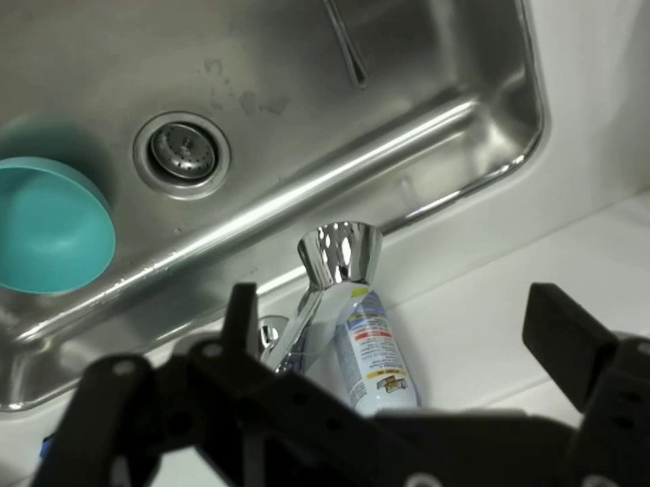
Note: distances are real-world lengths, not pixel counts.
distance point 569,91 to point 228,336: 47.1 cm
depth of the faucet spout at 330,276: 31.5 cm
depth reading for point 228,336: 12.2 cm
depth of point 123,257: 64.9 cm
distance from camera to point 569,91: 48.3 cm
